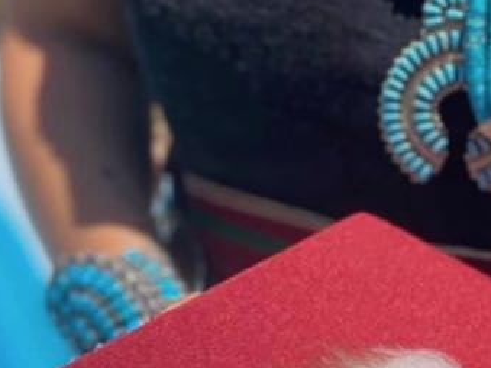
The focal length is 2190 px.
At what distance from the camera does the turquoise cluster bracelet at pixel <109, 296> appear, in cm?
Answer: roughly 102.4 centimeters
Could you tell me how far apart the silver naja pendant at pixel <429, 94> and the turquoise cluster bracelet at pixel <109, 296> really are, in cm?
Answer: roughly 18.2 centimeters
